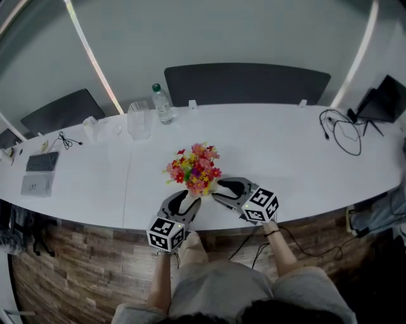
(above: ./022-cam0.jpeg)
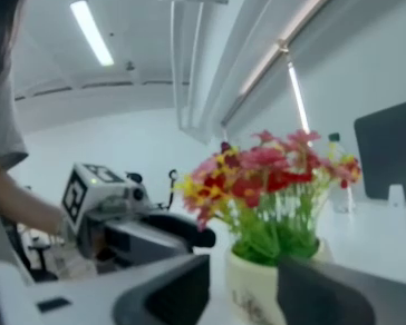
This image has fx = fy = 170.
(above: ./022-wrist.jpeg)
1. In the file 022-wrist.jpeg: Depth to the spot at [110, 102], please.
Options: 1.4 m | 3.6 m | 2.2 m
3.6 m
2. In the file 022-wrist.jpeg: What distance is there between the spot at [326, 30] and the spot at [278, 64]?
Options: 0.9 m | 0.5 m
0.5 m
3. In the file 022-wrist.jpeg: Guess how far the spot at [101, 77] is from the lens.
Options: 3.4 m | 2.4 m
3.4 m
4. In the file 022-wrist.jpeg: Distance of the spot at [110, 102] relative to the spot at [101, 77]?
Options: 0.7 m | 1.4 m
0.7 m
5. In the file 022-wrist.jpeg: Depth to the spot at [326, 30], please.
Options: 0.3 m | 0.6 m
0.6 m
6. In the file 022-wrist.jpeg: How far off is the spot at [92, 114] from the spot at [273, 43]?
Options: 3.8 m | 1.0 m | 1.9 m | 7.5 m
3.8 m
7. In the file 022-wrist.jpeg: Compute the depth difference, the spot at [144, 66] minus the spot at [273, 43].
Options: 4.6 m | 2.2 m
2.2 m
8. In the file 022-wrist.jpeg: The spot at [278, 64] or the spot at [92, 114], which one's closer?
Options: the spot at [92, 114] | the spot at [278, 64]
the spot at [278, 64]
